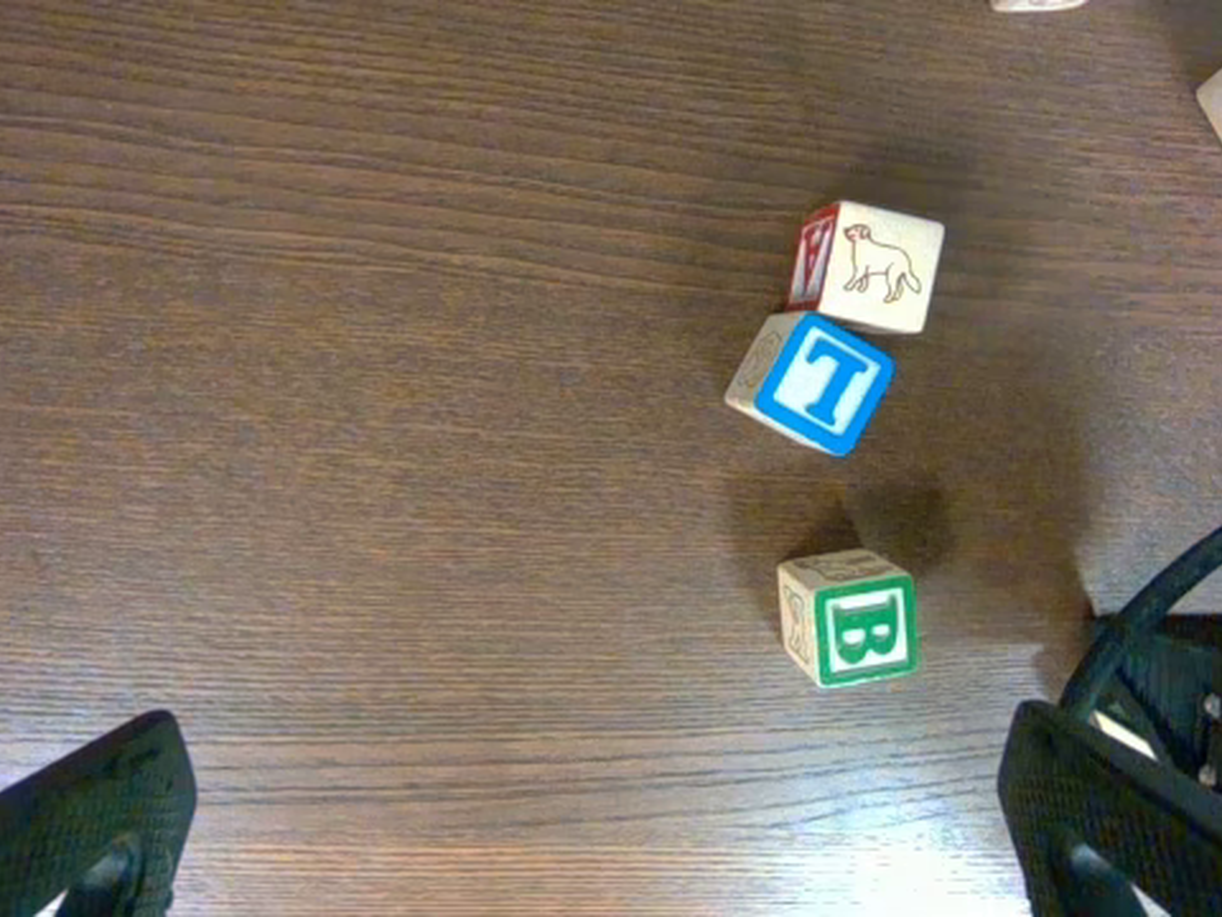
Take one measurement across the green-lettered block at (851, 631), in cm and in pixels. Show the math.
True span ~ 3.7 cm
Edges: (839, 555), (859, 680)
Apparent span = sqrt((859 - 839)**2 + (680 - 555)**2) = 127 px
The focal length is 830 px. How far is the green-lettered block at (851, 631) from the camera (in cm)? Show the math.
Distance = focal length * true span / apparent span = 830 * 3.7 / 127 = 24.2 cm
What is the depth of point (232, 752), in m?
0.249
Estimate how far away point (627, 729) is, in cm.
26.2
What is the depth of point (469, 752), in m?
0.258
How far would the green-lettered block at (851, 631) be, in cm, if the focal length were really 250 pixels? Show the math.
Distance = focal length * true span / apparent span = 250 * 3.7 / 127 = 7.3 cm
